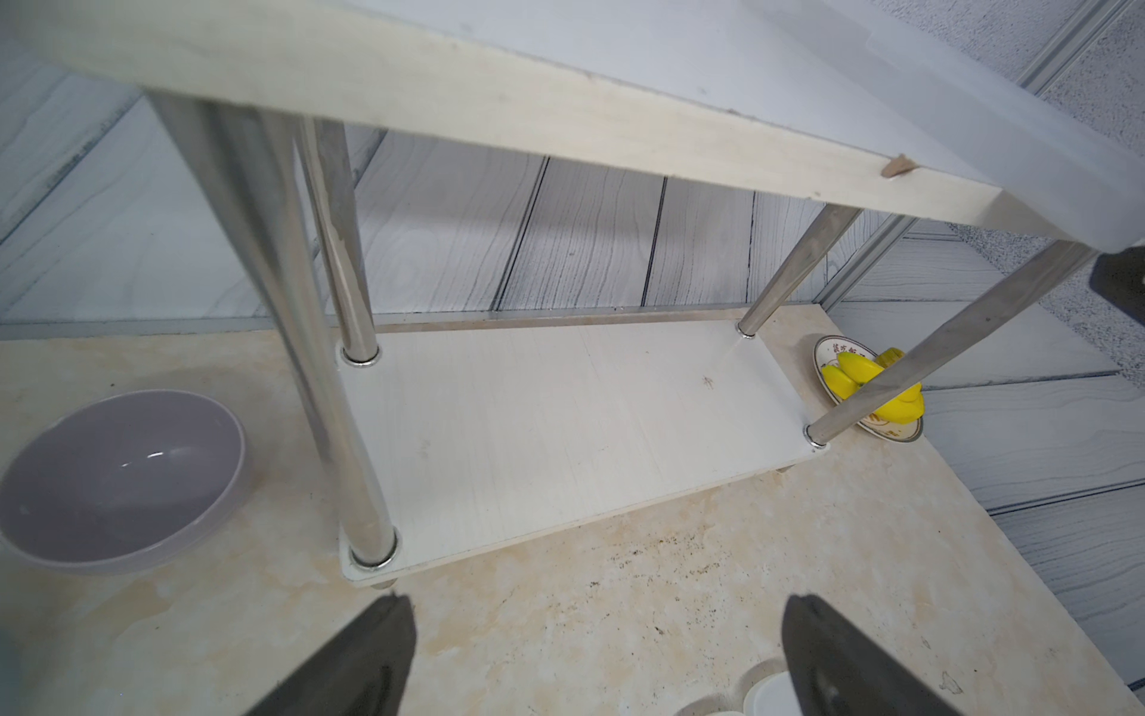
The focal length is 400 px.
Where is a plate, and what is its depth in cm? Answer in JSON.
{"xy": [912, 428], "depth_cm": 61.9}
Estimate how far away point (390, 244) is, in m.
0.412
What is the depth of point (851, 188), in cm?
11.9
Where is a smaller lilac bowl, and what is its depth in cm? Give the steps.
Pixel: (129, 481)
Opposite edges: (112, 397), (131, 571)
Apparent span = sqrt((131 - 112)**2 + (571 - 397)**2) = 175 px
Actual span ~ 11.2 cm
Depth = focal length * actual span / apparent span = 400 * 11.2 / 175 = 25.6 cm
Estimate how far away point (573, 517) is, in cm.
32.1
